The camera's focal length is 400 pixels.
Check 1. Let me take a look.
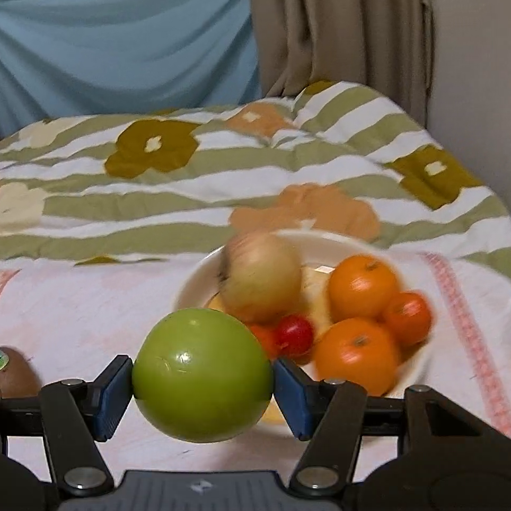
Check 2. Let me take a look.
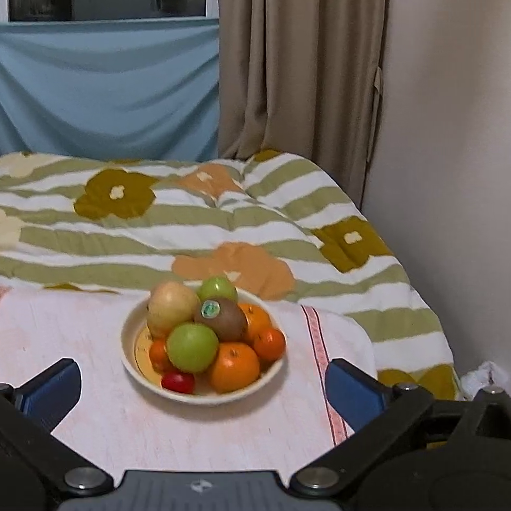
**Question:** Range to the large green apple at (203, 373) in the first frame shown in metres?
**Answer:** 0.119 meters

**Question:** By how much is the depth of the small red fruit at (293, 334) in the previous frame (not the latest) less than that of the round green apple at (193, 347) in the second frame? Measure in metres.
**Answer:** 0.130 meters

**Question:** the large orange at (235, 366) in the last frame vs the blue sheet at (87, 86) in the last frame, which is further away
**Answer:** the blue sheet

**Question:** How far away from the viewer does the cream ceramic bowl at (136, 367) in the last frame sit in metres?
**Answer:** 0.439 meters

